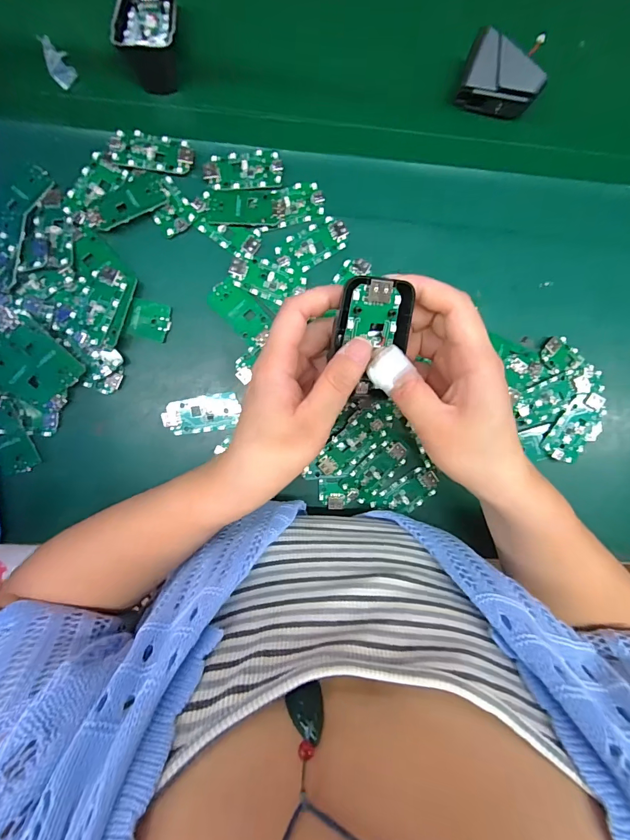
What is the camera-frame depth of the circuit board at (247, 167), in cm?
31.6
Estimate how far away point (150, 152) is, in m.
0.30
